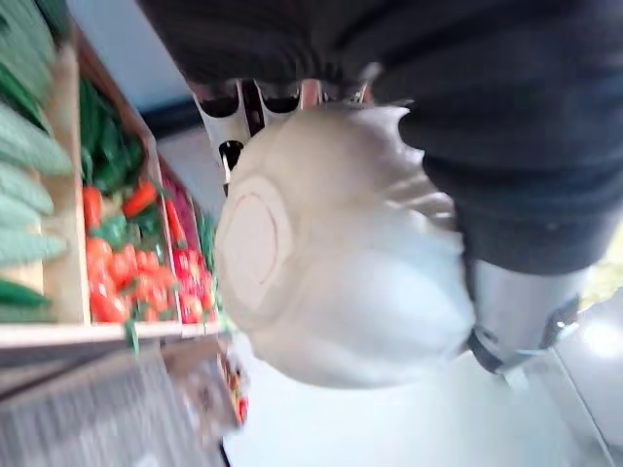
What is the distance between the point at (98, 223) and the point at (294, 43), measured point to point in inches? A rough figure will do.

23 inches

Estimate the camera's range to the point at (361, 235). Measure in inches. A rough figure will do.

3 inches

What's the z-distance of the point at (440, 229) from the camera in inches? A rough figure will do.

3 inches

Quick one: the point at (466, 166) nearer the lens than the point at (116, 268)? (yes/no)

yes

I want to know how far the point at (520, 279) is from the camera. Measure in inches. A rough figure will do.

3 inches

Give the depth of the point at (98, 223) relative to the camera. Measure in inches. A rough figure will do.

20 inches

